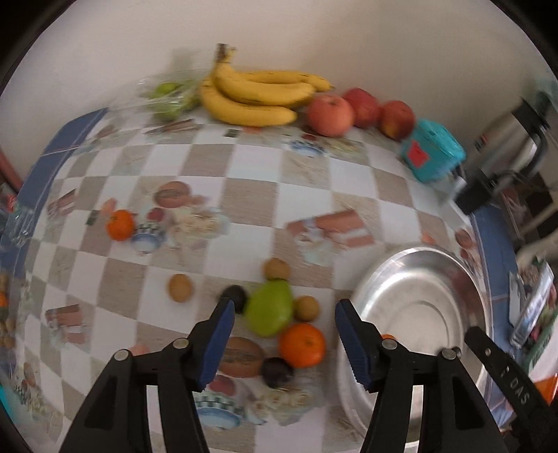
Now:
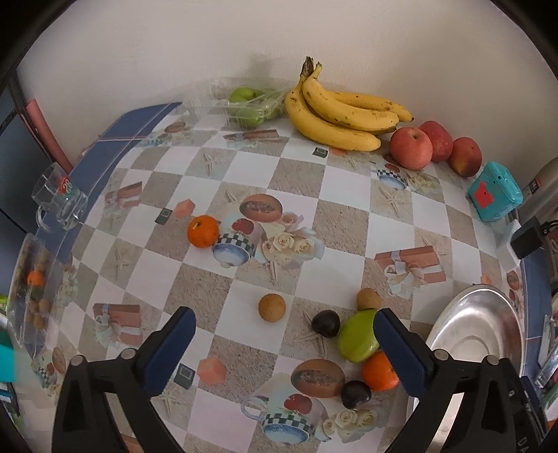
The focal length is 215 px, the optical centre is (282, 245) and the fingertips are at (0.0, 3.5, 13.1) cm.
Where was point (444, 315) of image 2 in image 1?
[371, 279]
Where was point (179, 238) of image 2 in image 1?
[105, 236]
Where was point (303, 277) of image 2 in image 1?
[210, 255]
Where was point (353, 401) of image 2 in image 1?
[275, 379]
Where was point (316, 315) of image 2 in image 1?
[223, 291]
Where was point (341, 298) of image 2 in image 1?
[249, 272]
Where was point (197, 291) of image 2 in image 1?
[120, 282]
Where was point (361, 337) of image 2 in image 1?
[267, 309]
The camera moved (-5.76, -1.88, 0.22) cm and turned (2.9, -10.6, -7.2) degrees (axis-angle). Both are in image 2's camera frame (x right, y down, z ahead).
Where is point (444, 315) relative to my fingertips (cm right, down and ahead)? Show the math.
Same point in image 1: (371, 279)
Lens distortion: too large to triangulate
Depth: about 16.4 cm
Right of the camera: about 16.4 cm
Down from the camera: about 7.1 cm
From the fingertips = (right, down, depth) - fingertips = (16.4, 7.1, 16.4) - (0.0, 3.5, 13.1) = (16.4, 3.6, 3.3) cm
Between the fingers? no
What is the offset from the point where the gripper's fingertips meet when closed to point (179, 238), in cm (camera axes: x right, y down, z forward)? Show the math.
Same point in image 1: (105, 236)
Lens distortion: too large to triangulate
Depth: about 24.3 cm
Right of the camera: about -12.7 cm
Down from the camera: about -0.8 cm
From the fingertips = (right, down, depth) - fingertips = (-12.7, -0.8, 24.3) - (0.0, 3.5, 13.1) = (-12.7, -4.3, 11.2) cm
Between the fingers? no
